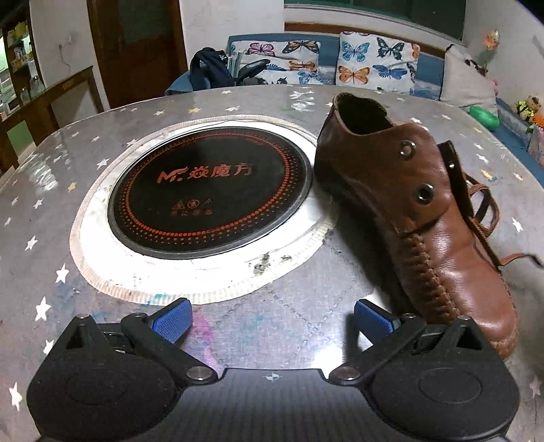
Q1. Tell me if the surface at <432, 362> is nearer to the camera than 0.13 m.
[A] Yes
[B] No
A1. A

Q2. Tell me if the surface at <163, 284> is nearer to the camera than 0.08 m.
[A] No
[B] Yes
A2. A

Q3. Tell me if the surface at <347, 352> is nearer to the camera than 0.08 m.
[A] Yes
[B] No
A3. B

Q4. Tell me if the surface at <235, 52> is nearer to the camera than 1 m.
[A] No
[B] Yes
A4. A

Q5. Tell me if the surface at <284, 222> is nearer to the camera than 0.4 m.
[A] No
[B] Yes
A5. B

